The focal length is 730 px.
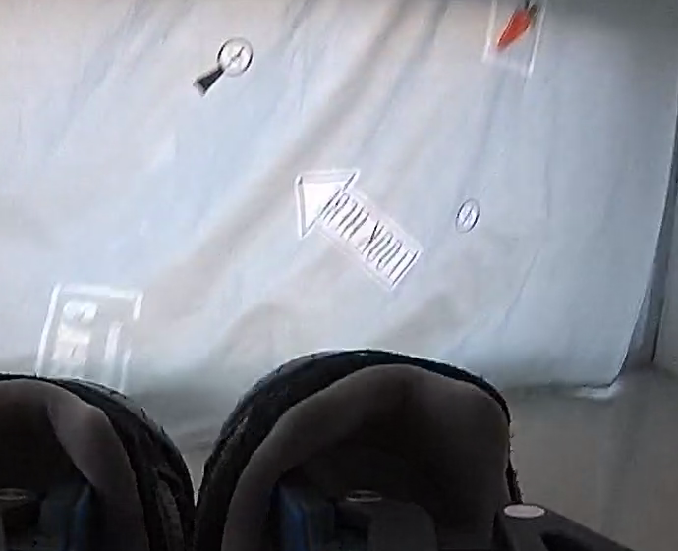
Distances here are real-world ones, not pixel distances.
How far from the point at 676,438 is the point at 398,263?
32.8 cm

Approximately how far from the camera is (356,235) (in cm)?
66.7

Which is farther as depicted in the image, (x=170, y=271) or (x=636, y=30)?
(x=636, y=30)

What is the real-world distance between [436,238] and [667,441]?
0.301 meters

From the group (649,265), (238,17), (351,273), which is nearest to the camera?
(238,17)

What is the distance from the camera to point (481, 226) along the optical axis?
0.718 metres

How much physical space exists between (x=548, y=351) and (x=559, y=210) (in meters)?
0.149

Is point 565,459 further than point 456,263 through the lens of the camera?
No

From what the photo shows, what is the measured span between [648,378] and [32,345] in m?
0.667

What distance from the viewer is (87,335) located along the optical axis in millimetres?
604

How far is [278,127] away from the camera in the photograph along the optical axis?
0.618m

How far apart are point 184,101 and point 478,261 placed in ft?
1.064

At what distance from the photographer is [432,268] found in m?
0.703

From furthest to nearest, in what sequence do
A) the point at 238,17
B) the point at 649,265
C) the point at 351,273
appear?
1. the point at 649,265
2. the point at 351,273
3. the point at 238,17

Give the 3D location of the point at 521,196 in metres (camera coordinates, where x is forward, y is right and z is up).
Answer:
(0.732, 0.186, 0.078)

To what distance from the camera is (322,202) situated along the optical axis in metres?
0.649

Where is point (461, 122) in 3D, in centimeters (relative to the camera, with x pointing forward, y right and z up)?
(68.5, 11.8, 14.3)

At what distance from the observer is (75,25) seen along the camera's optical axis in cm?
52.7

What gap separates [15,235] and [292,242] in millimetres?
237

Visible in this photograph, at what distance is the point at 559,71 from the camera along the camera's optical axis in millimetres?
720

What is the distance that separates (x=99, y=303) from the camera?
600 mm

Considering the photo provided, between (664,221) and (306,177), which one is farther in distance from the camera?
(664,221)

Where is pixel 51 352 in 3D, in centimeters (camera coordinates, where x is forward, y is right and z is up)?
(59.4, -24.3, -6.6)
